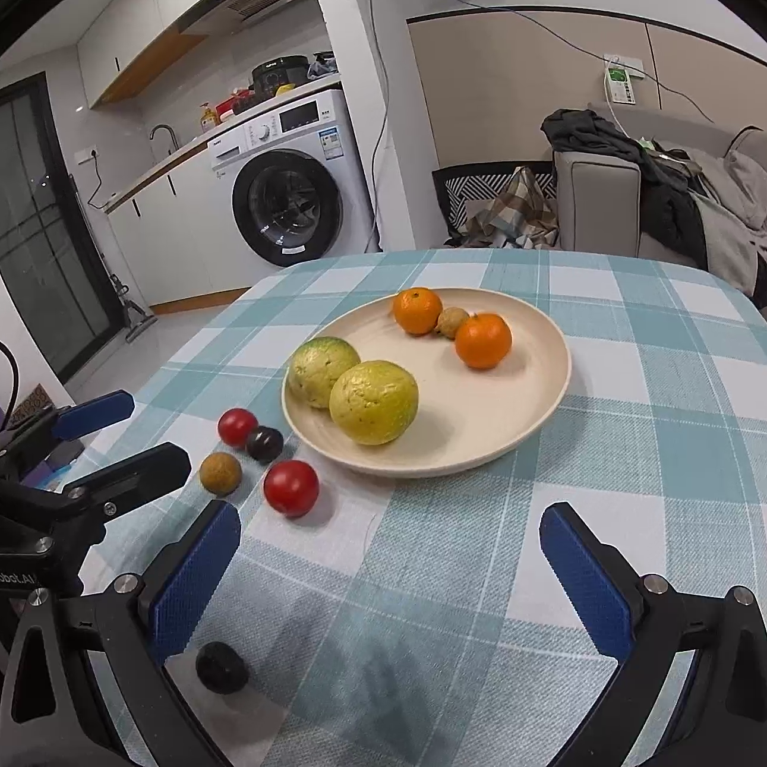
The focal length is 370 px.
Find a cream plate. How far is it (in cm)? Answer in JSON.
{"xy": [473, 416], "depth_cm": 22.2}
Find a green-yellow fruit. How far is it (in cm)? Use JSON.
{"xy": [374, 400], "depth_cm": 19.1}
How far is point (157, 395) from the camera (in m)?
0.34
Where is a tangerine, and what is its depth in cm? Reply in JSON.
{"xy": [483, 339], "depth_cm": 23.3}
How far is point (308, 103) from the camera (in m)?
0.85
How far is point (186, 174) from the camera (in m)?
1.23
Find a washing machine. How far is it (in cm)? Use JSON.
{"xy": [289, 170], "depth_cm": 102.5}
